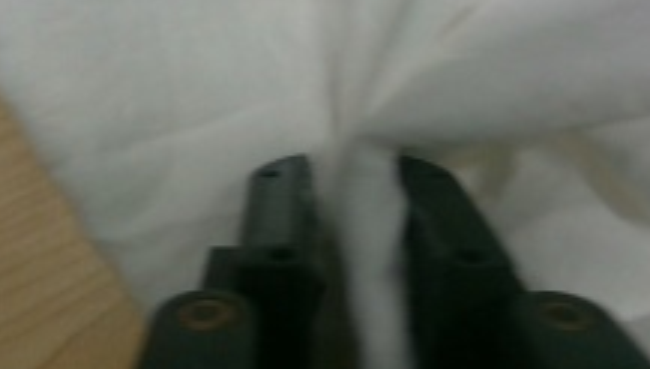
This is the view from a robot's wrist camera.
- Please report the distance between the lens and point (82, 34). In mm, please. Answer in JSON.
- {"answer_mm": 134}
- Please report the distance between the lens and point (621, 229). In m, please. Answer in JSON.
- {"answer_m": 0.115}
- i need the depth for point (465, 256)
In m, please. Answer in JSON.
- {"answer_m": 0.081}
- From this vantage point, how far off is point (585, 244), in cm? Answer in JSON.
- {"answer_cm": 11.4}
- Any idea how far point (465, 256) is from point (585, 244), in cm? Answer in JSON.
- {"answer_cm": 4.3}
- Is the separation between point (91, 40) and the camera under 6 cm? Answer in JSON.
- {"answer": false}
